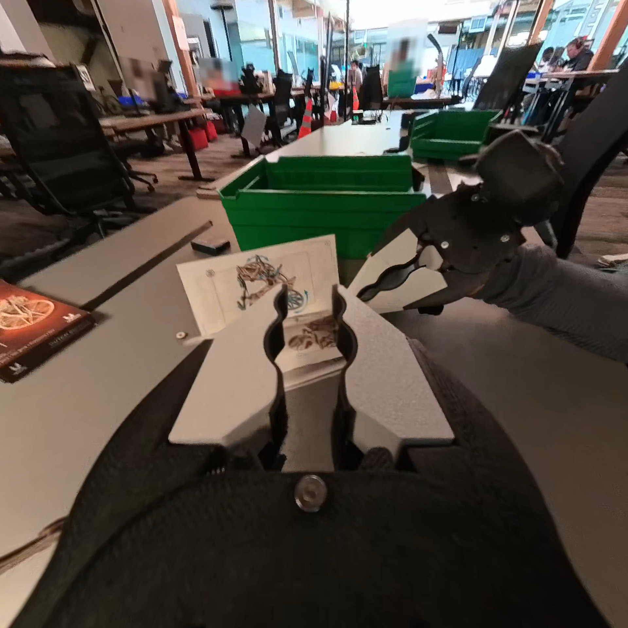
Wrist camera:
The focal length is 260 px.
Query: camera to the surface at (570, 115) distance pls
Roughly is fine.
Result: I'd estimate 370 centimeters.
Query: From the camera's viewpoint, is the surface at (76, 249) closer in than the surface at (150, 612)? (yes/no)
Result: No
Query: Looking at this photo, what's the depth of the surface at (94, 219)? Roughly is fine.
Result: That's 181 centimeters.
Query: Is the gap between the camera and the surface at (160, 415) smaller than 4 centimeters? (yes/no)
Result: No
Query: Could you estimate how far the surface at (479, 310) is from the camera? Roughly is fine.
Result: Its depth is about 31 centimeters.
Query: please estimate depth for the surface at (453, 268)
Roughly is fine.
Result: 22 centimeters from the camera.
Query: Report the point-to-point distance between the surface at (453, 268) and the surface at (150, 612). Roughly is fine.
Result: I'd say 25 centimeters.
